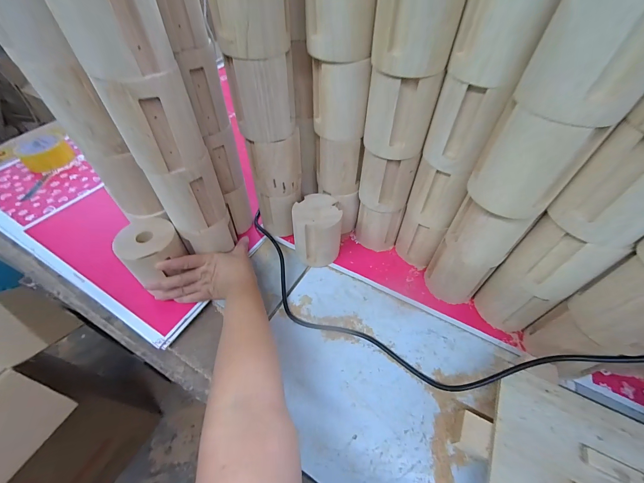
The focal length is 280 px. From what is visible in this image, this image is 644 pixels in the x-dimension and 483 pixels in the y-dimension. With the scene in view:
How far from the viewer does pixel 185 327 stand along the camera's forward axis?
41.7 cm

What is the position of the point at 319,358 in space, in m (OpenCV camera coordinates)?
(-0.003, 0.163, 0.385)

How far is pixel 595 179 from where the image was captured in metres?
0.240

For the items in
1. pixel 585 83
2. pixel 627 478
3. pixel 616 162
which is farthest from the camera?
pixel 627 478

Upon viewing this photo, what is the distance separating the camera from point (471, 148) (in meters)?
0.303

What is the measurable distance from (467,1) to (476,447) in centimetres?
44.2

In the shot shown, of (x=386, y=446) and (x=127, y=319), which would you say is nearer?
(x=386, y=446)

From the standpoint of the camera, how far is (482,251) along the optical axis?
1.133 ft

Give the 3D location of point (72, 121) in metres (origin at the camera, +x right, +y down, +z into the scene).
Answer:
(-0.284, -0.137, 0.314)

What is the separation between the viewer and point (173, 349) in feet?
1.310

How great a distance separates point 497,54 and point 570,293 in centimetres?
27.0

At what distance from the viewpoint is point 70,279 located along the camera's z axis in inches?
18.33

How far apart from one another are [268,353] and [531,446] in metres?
0.302

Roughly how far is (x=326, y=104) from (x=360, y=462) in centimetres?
43.1

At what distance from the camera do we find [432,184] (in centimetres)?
36.5

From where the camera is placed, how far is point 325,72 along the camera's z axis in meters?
0.322

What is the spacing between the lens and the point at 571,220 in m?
0.267

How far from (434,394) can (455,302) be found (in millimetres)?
144

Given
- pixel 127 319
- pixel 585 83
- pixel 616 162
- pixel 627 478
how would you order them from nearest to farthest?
pixel 585 83, pixel 616 162, pixel 627 478, pixel 127 319

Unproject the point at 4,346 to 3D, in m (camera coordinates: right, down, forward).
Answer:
(-0.683, 0.226, 0.593)

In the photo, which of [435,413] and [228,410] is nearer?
[228,410]

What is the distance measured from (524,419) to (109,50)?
553mm

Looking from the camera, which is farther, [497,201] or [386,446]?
[386,446]
